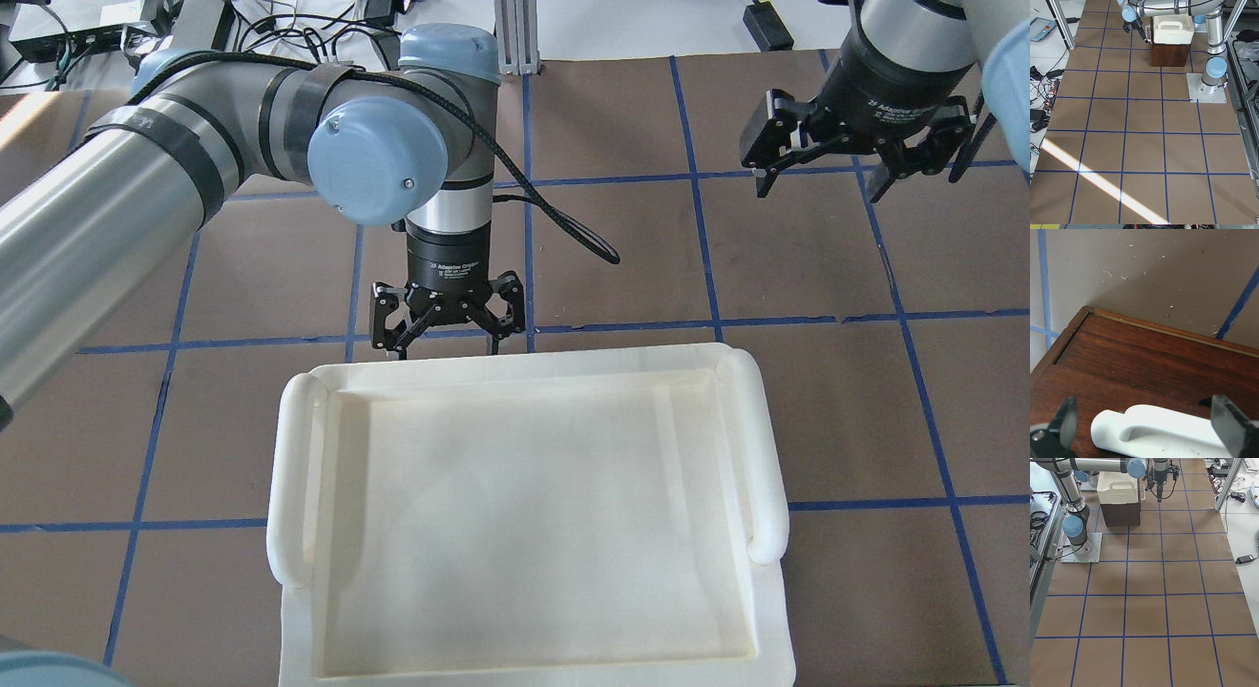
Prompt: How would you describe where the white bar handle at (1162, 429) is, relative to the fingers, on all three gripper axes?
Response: right by 1.3 centimeters, down by 2.2 centimeters, back by 0.6 centimeters

